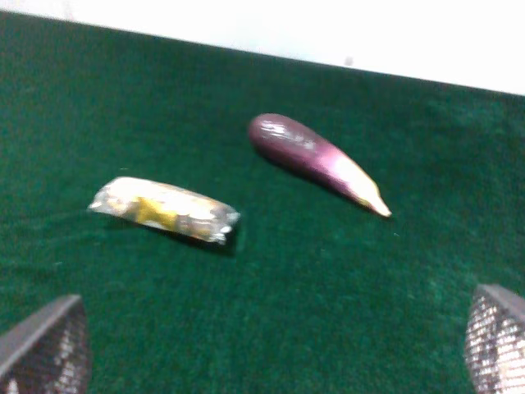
A grasp on the glossy purple eggplant near (290, 144) requires a jaw opening of about 3.8 centimetres.
At its longest, the glossy purple eggplant near (290, 144) measures roughly 14.8 centimetres.
Of the green cloth near (330, 297) and the glossy purple eggplant near (290, 144), the shallower in depth is the green cloth.
